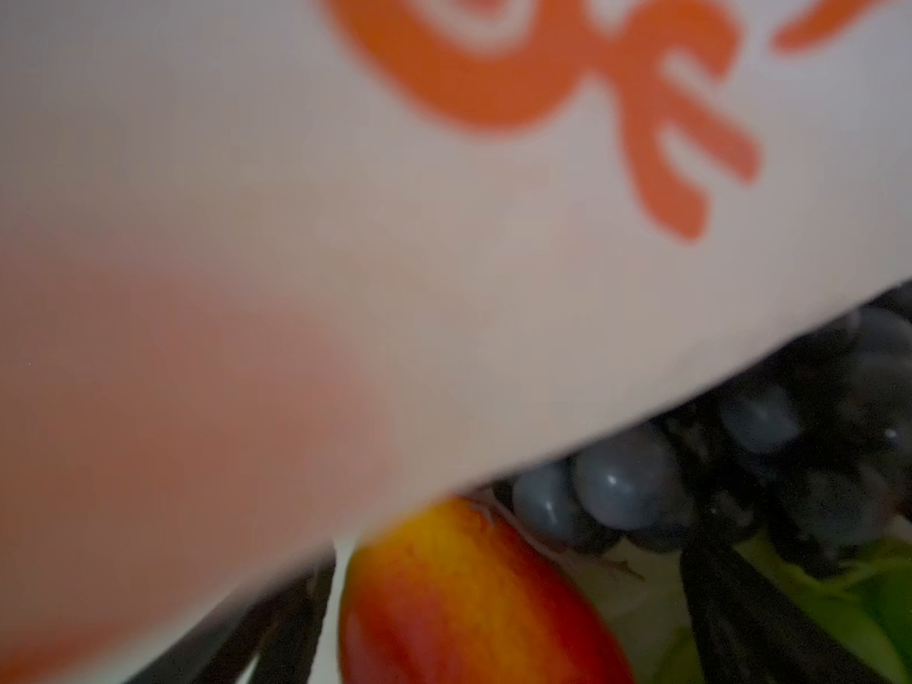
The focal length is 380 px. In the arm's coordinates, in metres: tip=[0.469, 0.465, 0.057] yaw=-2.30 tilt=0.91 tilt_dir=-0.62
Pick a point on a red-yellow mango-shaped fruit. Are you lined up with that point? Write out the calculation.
Red-yellow mango-shaped fruit: pixel (469, 610)
Spot straight below the gripper: (510, 553)
Offset right in the picture: about -0.005 m
Offset up in the picture: about -0.008 m
Picture right, in the arm's axes = (cos(yaw), sin(yaw)) = (cos(-2.30), sin(-2.30)) = (-0.666, -0.746)
Picture up, in the arm's axes = (-sin(yaw), cos(yaw)) = (0.746, -0.666)
Move = offset right * picture right + offset up * picture up = -0.005 * (-0.666, -0.746) + (-0.008) * (0.746, -0.666) = (-0.003, 0.009) m
Goal = tip + move = (0.469, 0.465) + (-0.003, 0.009) = (0.466, 0.474) m
Distance to move = sqrt((-0.003)^2 + 0.009^2) = 0.009 m
Lined up (within 0.02 m)? 0.009 < 0.02, so yes
